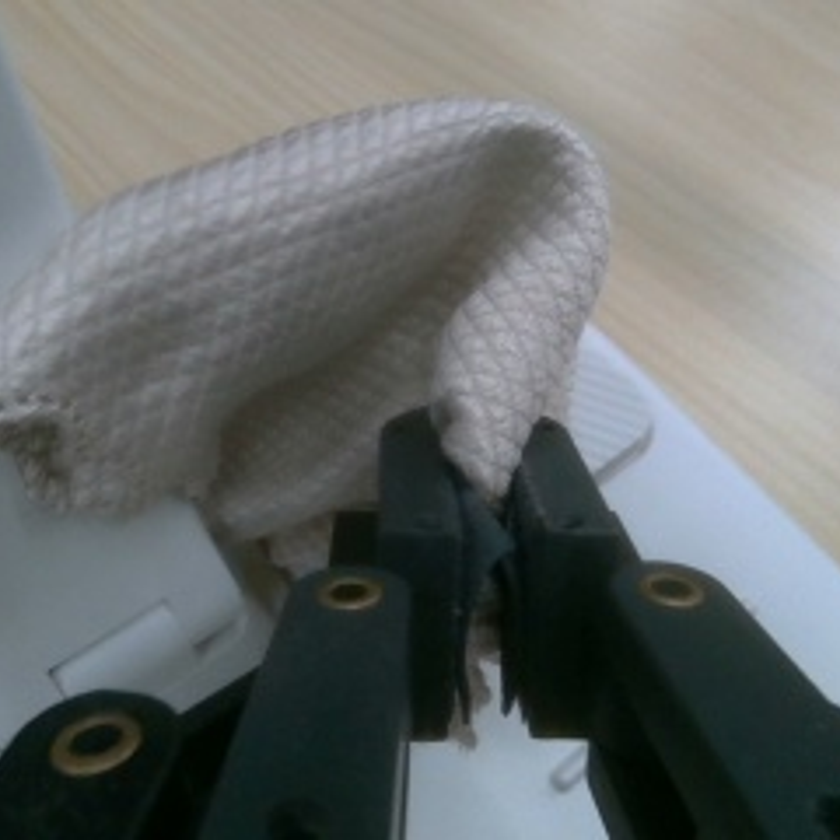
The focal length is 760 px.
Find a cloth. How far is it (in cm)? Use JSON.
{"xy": [344, 278], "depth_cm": 8.3}
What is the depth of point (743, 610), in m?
0.06
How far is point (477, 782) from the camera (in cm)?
13.1
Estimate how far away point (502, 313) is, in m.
0.09
